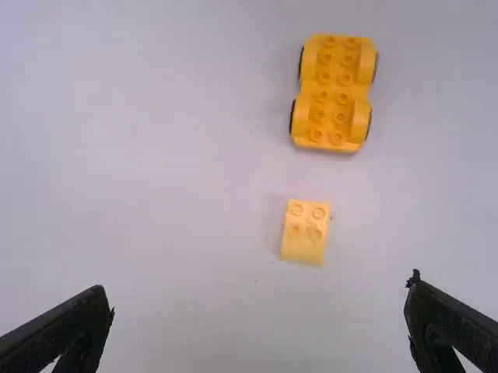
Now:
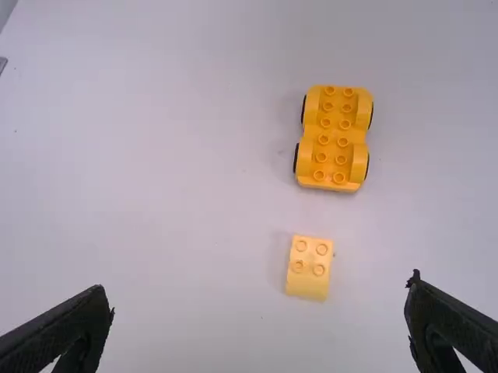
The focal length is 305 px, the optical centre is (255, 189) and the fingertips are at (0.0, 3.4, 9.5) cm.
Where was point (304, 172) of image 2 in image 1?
[301, 131]
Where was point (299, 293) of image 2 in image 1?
[294, 258]
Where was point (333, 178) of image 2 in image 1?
[331, 138]
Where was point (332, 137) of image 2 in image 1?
[331, 94]
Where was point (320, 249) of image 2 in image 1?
[317, 214]
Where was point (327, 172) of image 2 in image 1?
[325, 131]
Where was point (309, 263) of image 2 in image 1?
[305, 228]
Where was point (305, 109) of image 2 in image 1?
[302, 63]
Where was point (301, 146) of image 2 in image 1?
[298, 103]
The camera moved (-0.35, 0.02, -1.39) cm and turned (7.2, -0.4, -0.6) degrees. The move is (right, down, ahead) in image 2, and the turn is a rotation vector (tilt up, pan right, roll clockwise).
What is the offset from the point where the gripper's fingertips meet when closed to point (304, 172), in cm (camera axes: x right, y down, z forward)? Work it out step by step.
Same point in image 1: (301, 131)
Lens distortion: small
Corrected for the turn = (301, 131) rotated by (-7.2, 0.4, 0.6) degrees = (303, 170)
Parallax in y = 170 - 172 = -2 px, too small to triangulate
Depth ≈ 25.0 cm
Right of the camera = (x - centre x) * depth / focal length = (304 - 255) * 25.0 / 305 = 4.0 cm
Down from the camera = (y - centre y) * depth / focal length = (172 - 189) * 25.0 / 305 = -1.4 cm
Offset = (right, down, depth) - fingertips = (4.0, -1.4, 25.0) - (0.0, 3.4, 9.5) = (4.0, -4.8, 15.5) cm
Would closing now pinch that exact spot? no
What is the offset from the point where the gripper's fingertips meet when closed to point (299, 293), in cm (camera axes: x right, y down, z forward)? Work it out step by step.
Same point in image 1: (294, 258)
Lens distortion: small
Corrected for the turn = (294, 258) rotated by (-7.2, 0.4, 0.6) degrees = (297, 300)
Parallax in y = 300 - 293 = 7 px, too small to triangulate
Depth ≈ 23.5 cm
Right of the camera = (x - centre x) * depth / focal length = (299 - 255) * 23.5 / 305 = 3.4 cm
Down from the camera = (y - centre y) * depth / focal length = (293 - 189) * 23.5 / 305 = 8.0 cm
Offset = (right, down, depth) - fingertips = (3.4, 8.0, 23.5) - (0.0, 3.4, 9.5) = (3.4, 4.6, 14.0) cm
Would closing now pinch that exact spot? no
